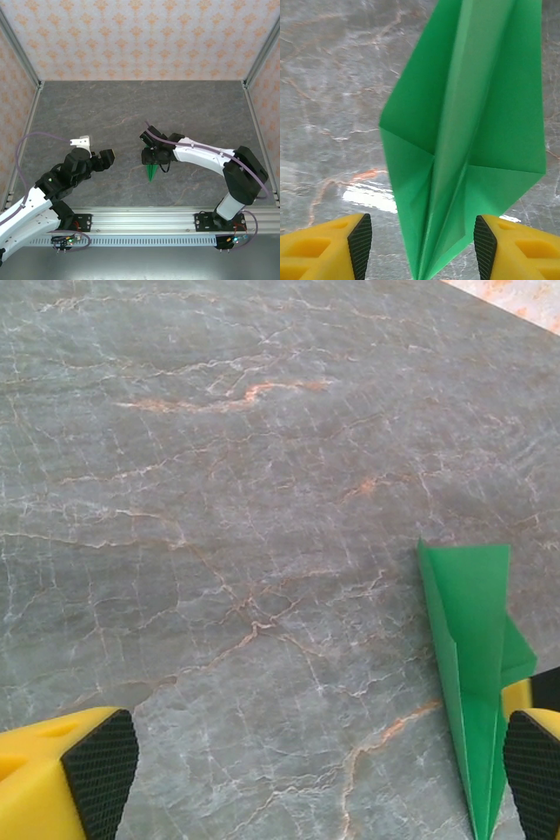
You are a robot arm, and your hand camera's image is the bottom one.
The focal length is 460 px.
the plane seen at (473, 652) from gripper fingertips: 248 mm
